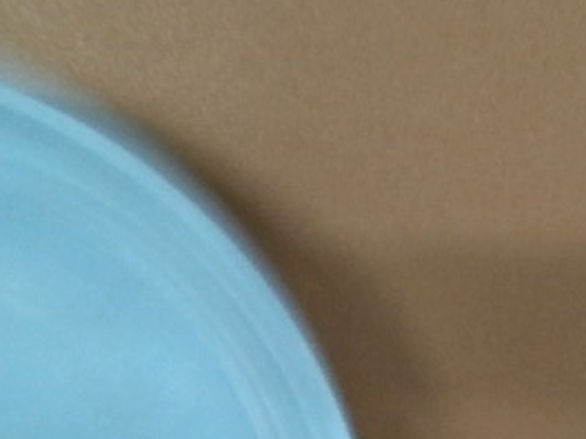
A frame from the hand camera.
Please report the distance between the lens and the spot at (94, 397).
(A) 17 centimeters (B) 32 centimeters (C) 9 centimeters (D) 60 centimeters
A

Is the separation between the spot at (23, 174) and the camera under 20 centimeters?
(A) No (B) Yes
B

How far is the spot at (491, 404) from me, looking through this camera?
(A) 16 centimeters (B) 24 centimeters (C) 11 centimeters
A

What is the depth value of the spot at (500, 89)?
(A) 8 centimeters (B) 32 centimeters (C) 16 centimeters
C

